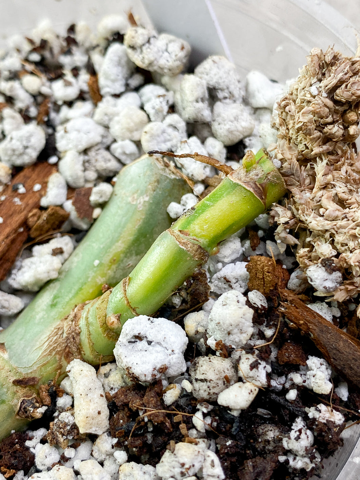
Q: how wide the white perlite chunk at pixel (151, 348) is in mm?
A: 12 millimeters
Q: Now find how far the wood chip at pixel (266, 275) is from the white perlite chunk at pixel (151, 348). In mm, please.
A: 24 millimeters
